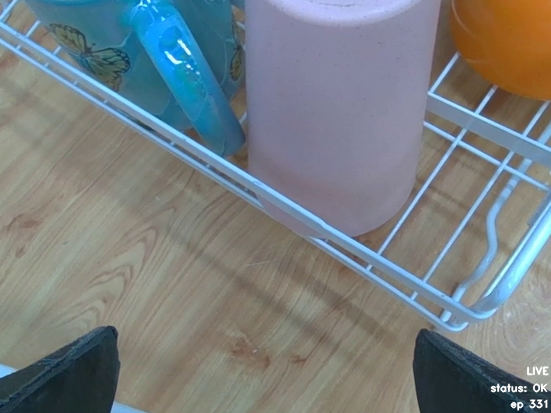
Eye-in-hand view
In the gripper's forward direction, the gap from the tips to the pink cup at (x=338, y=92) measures 8 cm.
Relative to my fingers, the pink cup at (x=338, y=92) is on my right.
